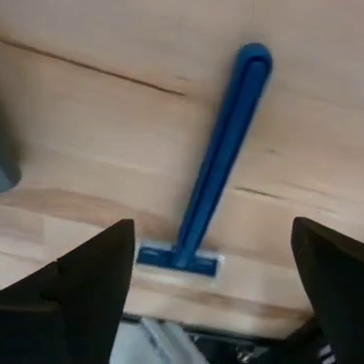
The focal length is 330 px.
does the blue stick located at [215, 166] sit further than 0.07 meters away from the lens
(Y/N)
Y
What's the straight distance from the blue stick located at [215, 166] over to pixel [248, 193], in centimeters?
Somewhere around 2.6 centimeters.
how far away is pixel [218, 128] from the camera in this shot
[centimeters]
That's 10.8 centimeters.
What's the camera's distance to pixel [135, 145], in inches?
It's 4.8 inches away.
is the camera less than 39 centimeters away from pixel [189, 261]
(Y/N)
Y
